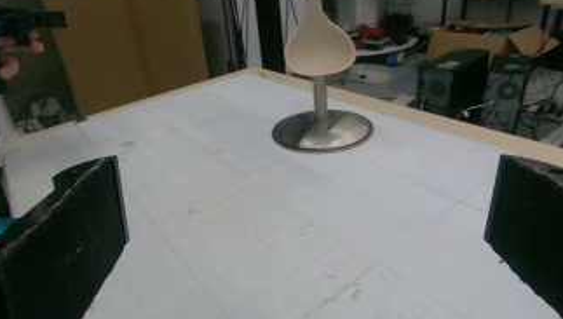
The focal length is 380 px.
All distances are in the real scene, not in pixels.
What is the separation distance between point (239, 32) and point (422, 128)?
127.8 centimetres

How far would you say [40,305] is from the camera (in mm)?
59

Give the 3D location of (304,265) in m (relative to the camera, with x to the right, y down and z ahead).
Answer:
(0.019, 0.091, 0.327)

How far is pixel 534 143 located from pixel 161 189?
46.4 cm

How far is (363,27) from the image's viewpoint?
10.440ft

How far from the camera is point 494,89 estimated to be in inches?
65.76

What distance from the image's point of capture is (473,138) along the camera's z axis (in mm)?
509

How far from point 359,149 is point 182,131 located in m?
0.286

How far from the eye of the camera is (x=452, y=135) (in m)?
0.513

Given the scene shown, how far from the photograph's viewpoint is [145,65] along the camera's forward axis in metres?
1.989

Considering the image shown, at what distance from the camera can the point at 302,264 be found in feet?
1.078

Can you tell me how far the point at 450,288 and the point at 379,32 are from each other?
10.383 feet

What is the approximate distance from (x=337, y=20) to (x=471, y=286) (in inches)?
134.04

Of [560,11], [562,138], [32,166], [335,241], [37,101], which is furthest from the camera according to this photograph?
[560,11]

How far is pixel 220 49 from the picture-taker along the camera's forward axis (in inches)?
97.97

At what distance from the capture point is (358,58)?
3.161 metres

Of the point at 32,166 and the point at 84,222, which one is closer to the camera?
the point at 84,222

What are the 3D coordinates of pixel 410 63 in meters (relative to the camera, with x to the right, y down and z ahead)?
(1.001, -0.749, 2.984)

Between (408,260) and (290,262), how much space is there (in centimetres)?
9.9

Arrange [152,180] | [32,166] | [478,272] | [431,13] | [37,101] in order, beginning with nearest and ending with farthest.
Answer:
[478,272] < [152,180] < [32,166] < [37,101] < [431,13]

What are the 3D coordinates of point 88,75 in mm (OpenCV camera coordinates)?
(-980, -424, 1865)

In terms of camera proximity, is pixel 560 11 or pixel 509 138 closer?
pixel 509 138
